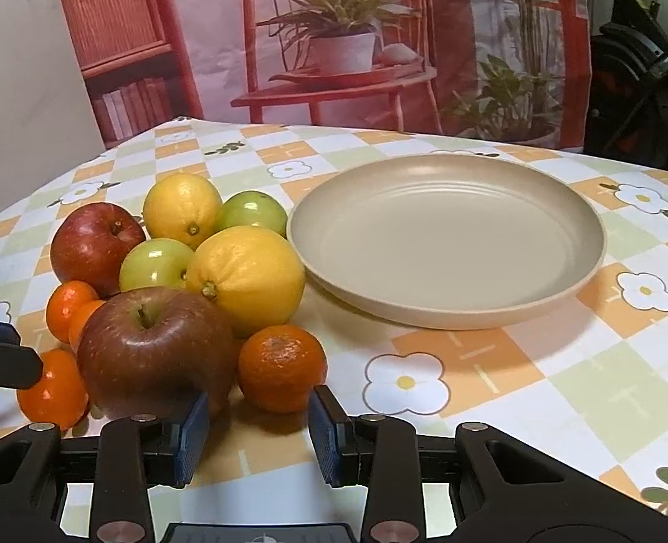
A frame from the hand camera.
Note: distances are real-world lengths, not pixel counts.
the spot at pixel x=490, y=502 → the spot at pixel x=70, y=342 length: 22.9 cm.
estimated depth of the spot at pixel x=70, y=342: 22.0 cm.
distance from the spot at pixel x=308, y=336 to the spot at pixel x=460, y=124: 100.3 cm.
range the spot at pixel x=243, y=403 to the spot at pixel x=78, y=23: 85.0 cm.
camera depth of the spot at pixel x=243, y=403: 20.1 cm.
